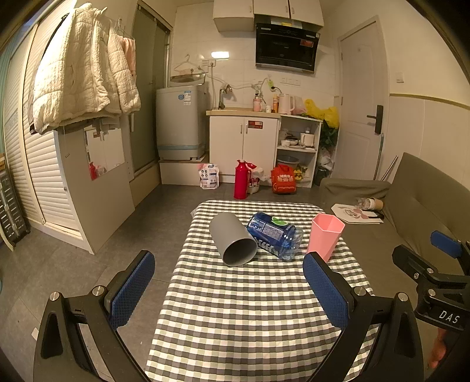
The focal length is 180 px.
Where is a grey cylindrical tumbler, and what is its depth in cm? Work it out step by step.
Position in the image: (237, 247)
Edges: (221, 213), (245, 263)
Span in pixels = √((245 - 221)² + (263 - 213)²) = 55 px
True span ≈ 11.3 cm
Depth = focal length × true span / span in pixels = 180 × 11.3 / 55 = 37.0 cm
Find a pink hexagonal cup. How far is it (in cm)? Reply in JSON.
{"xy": [322, 239], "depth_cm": 29.3}
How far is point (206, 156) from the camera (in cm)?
195.4
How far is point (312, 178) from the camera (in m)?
1.947
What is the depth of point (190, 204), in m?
1.571
